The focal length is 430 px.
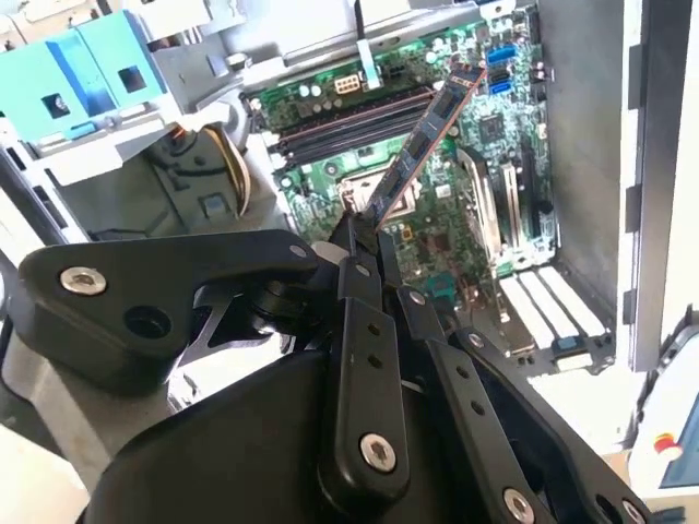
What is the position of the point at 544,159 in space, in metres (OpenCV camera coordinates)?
(0.180, -0.093, 0.393)

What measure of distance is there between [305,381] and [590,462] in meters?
0.059

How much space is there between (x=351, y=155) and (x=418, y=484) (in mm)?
345

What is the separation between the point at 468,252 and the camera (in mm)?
441

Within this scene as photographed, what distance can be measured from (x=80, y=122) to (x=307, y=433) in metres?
0.225

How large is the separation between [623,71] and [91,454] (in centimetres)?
27.0

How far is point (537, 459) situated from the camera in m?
0.088

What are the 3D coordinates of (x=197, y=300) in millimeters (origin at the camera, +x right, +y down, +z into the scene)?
(-30, 8, 87)

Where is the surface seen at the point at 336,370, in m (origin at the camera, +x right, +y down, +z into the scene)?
(-0.002, 0.020, 0.078)

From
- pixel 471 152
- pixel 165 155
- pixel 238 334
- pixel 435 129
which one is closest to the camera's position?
pixel 238 334

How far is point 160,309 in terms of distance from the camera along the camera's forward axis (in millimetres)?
72

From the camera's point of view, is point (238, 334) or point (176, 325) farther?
point (238, 334)

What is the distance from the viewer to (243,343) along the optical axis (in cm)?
10.3

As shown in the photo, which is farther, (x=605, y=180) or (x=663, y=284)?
(x=605, y=180)

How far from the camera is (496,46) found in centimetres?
34.6

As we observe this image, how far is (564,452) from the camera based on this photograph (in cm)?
8.4

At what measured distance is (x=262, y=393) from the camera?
73 millimetres

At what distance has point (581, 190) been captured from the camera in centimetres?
35.4

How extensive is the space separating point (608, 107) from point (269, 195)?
11.08 inches

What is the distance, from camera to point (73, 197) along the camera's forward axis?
0.851 ft

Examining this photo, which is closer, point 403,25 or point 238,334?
point 238,334

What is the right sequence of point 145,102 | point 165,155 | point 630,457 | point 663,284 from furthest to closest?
point 630,457 > point 165,155 > point 663,284 > point 145,102

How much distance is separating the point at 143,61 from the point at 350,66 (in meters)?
0.186
